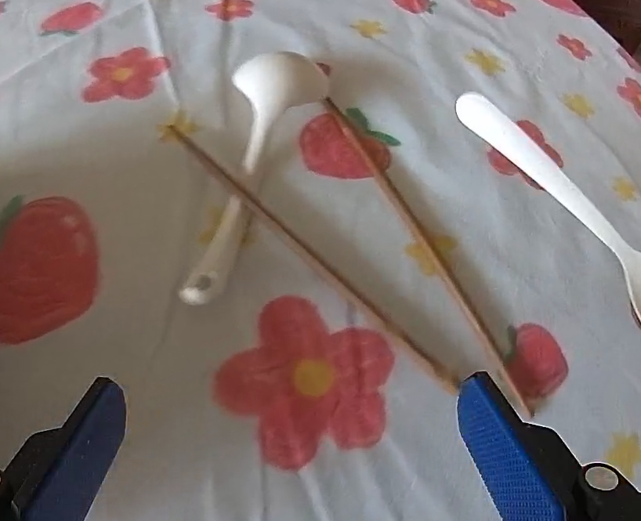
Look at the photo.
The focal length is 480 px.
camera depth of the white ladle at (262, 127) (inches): 9
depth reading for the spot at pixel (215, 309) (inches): 8
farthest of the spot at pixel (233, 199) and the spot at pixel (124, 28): spot at pixel (124, 28)
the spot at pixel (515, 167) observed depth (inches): 10
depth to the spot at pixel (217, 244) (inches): 8
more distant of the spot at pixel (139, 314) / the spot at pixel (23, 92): spot at pixel (23, 92)
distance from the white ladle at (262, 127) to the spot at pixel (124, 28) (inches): 6
